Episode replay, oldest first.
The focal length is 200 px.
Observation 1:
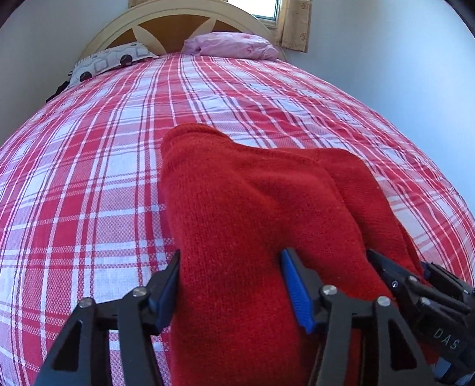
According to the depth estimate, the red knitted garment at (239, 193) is 13.0 centimetres from the camera.
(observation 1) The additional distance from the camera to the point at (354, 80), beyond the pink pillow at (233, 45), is 41.7 centimetres.
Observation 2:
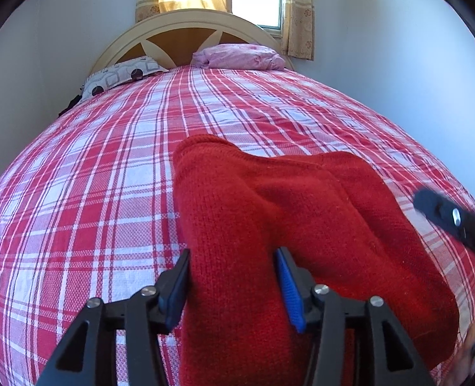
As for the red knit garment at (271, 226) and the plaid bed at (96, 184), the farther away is the plaid bed.
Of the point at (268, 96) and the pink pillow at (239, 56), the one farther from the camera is the pink pillow at (239, 56).
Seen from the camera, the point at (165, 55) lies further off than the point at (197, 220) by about 109.9 centimetres.
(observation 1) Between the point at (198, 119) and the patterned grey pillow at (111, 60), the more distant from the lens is the patterned grey pillow at (111, 60).
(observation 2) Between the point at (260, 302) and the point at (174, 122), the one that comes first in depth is the point at (260, 302).
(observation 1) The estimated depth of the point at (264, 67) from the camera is 81.3 centimetres.
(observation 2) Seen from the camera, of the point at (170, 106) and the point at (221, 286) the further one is the point at (170, 106).
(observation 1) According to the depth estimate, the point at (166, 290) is 7.6 centimetres from the camera.
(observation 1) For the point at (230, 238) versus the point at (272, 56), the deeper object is the point at (272, 56).
